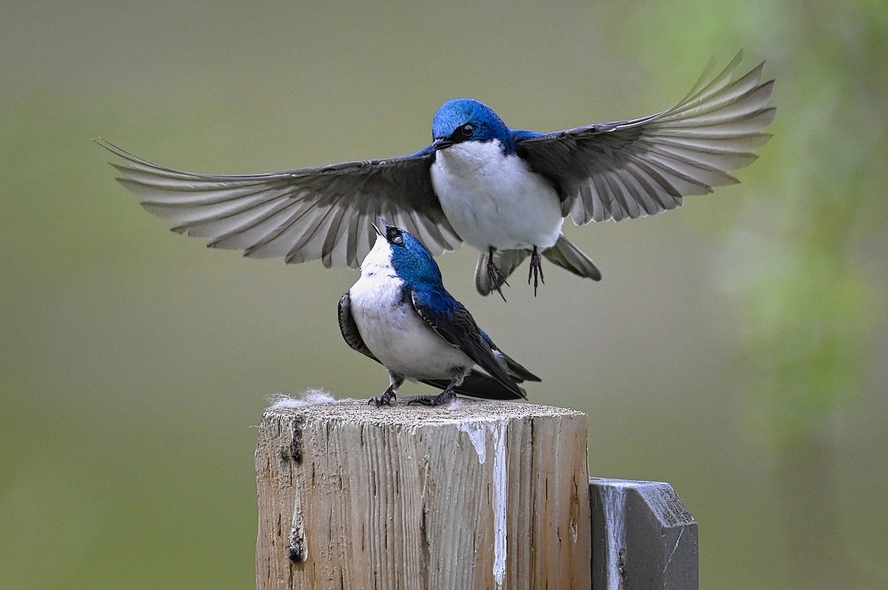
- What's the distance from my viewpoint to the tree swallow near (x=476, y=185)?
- Roughly 61.4cm
